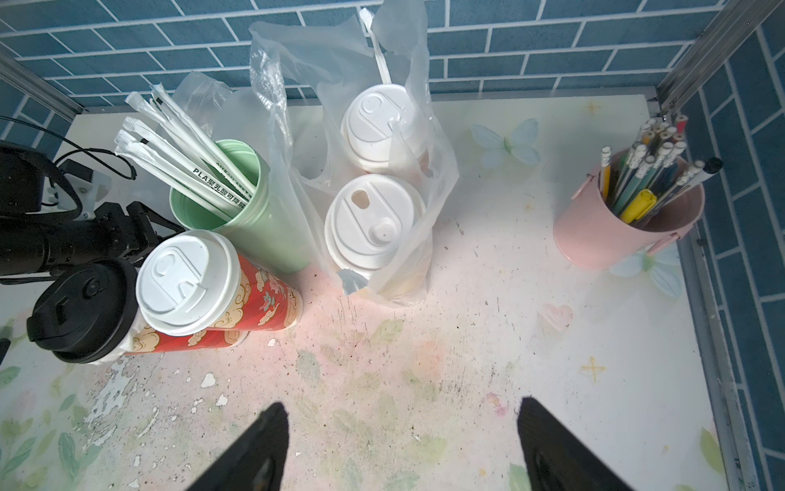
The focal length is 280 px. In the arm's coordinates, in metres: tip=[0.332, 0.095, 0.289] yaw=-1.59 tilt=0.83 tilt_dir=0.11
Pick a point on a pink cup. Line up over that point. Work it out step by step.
Pink cup: at (595, 239)
Spot straight below the gripper: (427, 379)
Offset right in the image ≈ 0.197 m
Offset up in the image ≈ 0.143 m
Image right, in the arm's axes = (cos(yaw), sin(yaw)) = (cos(-1.59), sin(-1.59)) = (-0.019, -1.000)
Image up, in the arm's axes = (-sin(yaw), cos(yaw)) = (1.000, -0.019)
Move = offset right × image right + offset up × image up = 0.197 × (-0.019, -1.000) + 0.143 × (1.000, -0.019) = (0.139, -0.200) m
New position = tip + move = (0.332, 0.095) + (0.139, -0.200) = (0.471, -0.105) m
Length of the move = √(0.139² + (-0.200)²) = 0.244 m
Already lined up (within 0.02 m)? 0.244 ≥ 0.02, so no
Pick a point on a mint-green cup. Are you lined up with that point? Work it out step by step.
Mint-green cup: at (263, 236)
Spot straight below the gripper: (427, 379)
Offset right in the image ≈ -0.182 m
Offset up in the image ≈ 0.144 m
Image right, in the arm's axes = (cos(yaw), sin(yaw)) = (cos(-1.59), sin(-1.59)) = (-0.019, -1.000)
Image up, in the arm's axes = (-sin(yaw), cos(yaw)) = (1.000, -0.019)
Move = offset right × image right + offset up × image up = -0.182 × (-0.019, -1.000) + 0.144 × (1.000, -0.019) = (0.147, 0.179) m
New position = tip + move = (0.332, 0.095) + (0.147, 0.179) = (0.479, 0.274) m
Length of the move = √(0.147² + 0.179²) = 0.232 m
Lined up (within 0.02 m)? 0.232 ≥ 0.02, so no
